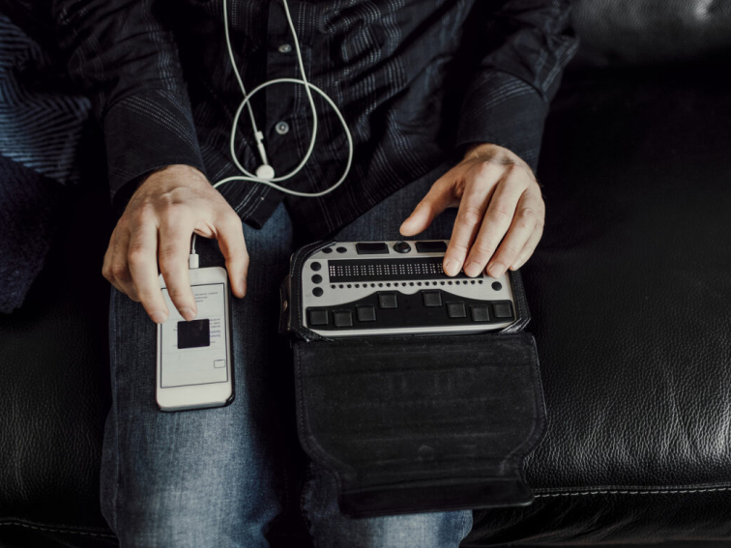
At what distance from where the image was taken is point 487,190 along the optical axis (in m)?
0.62

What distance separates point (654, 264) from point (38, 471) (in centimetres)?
82

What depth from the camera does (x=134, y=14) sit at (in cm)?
70

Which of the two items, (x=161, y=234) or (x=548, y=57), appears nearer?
(x=161, y=234)

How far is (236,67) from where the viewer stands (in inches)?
28.3

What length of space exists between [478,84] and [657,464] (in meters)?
0.55

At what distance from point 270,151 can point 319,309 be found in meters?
0.29

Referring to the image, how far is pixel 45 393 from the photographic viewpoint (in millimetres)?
629

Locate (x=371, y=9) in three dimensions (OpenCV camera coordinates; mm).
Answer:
(9, -353, 693)

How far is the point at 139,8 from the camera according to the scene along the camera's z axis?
0.70 meters

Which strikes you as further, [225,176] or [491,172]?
[225,176]

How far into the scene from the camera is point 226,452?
56 cm

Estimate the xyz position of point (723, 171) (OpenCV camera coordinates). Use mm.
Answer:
(540, -154, 771)

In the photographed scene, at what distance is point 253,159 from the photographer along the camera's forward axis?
0.73 m

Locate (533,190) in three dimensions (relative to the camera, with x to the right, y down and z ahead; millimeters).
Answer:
(205, -101, 626)

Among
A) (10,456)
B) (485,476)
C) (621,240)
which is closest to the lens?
(485,476)

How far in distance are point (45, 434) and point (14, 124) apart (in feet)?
1.46

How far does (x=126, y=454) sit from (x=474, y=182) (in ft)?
1.63

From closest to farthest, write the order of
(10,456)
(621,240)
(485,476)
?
(485,476) → (10,456) → (621,240)

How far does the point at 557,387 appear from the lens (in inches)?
24.5

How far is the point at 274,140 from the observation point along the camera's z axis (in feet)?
2.39

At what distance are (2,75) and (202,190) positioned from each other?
384 mm
